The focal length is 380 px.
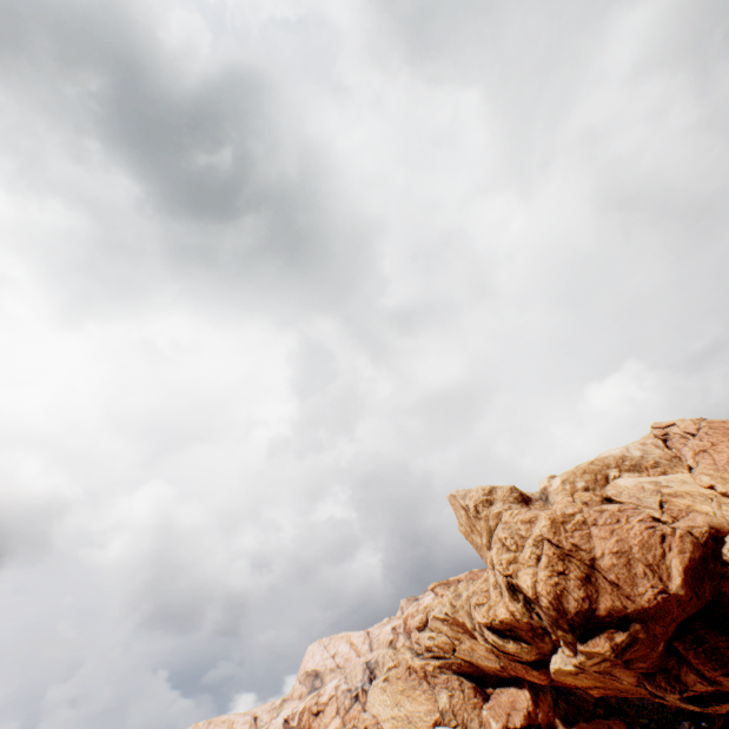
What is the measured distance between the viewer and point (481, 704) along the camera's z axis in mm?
72803

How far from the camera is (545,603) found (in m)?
44.7

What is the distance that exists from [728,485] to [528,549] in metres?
25.4

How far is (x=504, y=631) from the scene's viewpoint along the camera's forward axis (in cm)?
6360

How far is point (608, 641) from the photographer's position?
139 ft

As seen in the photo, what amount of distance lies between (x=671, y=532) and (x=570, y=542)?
10.7 metres

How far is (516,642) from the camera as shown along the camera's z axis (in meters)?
62.5

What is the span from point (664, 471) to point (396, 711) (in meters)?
72.0

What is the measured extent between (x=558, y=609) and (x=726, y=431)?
34860 mm

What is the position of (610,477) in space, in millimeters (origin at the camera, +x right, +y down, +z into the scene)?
(37827, 17460, 58340)

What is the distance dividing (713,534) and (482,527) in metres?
27.2

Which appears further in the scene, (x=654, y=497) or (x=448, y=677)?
(x=448, y=677)

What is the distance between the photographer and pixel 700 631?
44346 millimetres

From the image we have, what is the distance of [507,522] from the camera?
178 ft

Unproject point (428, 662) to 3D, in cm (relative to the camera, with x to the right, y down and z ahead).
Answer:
(1309, 6103, 7768)

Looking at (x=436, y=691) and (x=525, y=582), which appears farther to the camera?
(x=436, y=691)

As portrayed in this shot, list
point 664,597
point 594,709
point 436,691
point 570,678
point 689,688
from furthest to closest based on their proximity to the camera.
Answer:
point 436,691, point 594,709, point 570,678, point 689,688, point 664,597

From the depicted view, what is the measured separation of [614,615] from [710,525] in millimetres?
15957

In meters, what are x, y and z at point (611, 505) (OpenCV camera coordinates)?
(31.60, 18.12, 48.53)

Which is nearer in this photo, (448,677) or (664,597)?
(664,597)

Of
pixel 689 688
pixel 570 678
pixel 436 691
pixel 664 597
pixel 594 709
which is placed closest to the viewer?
pixel 664 597

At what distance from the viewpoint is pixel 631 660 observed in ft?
143

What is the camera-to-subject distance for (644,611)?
41.4m
